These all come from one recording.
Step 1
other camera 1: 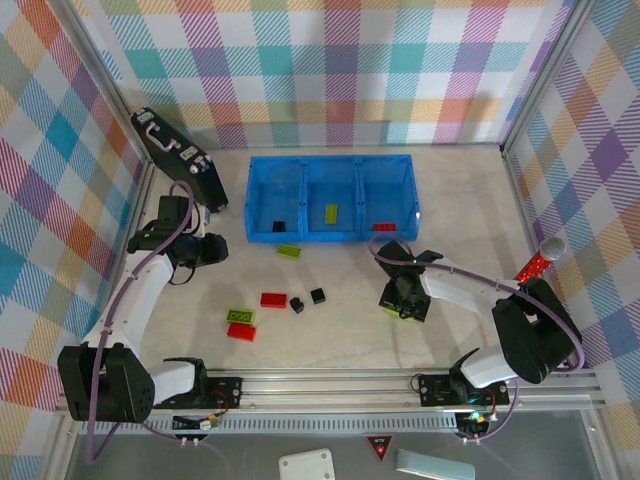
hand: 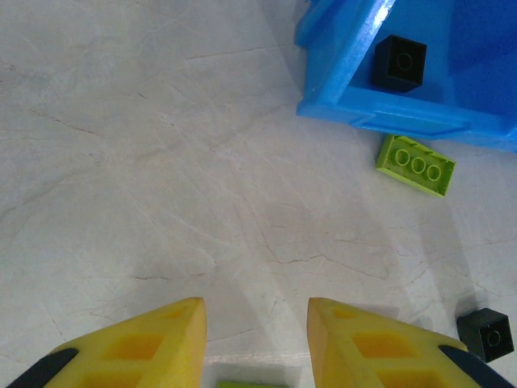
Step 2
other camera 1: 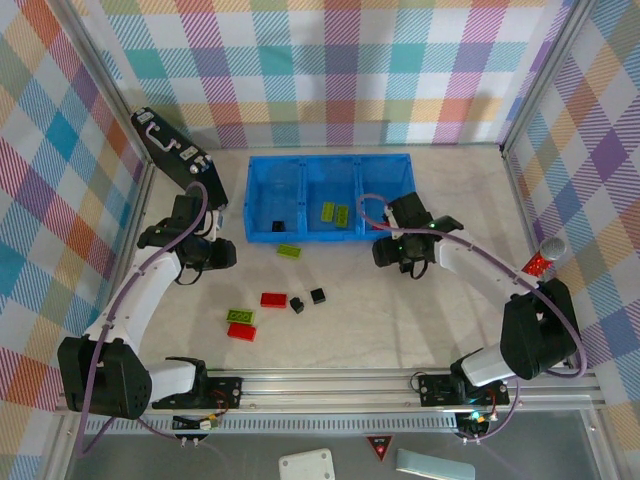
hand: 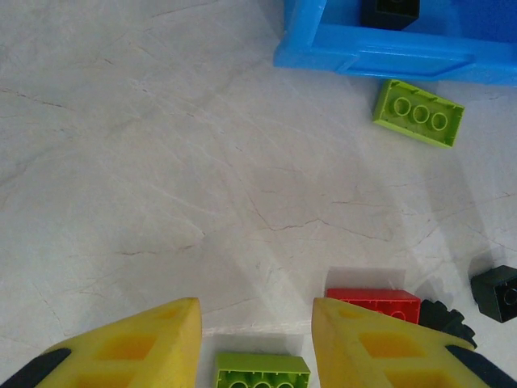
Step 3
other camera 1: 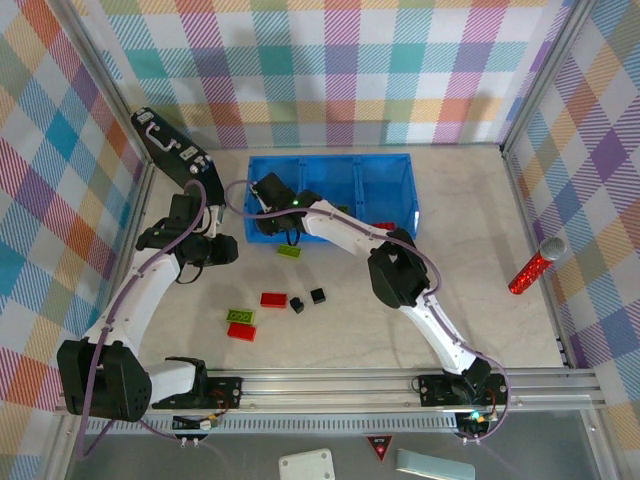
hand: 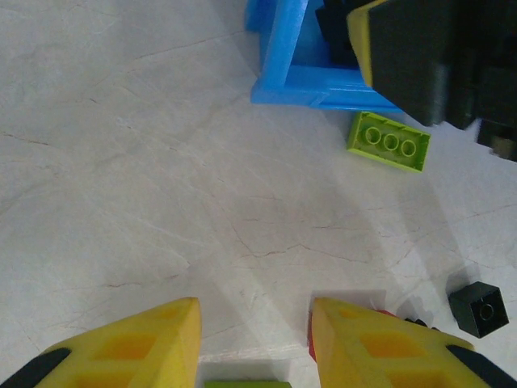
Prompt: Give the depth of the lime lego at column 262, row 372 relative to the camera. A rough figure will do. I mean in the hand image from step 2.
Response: About 21 cm.

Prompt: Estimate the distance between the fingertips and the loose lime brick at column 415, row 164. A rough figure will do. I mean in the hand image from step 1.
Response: About 22 cm.

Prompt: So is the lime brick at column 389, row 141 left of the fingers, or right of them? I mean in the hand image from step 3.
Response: Right.

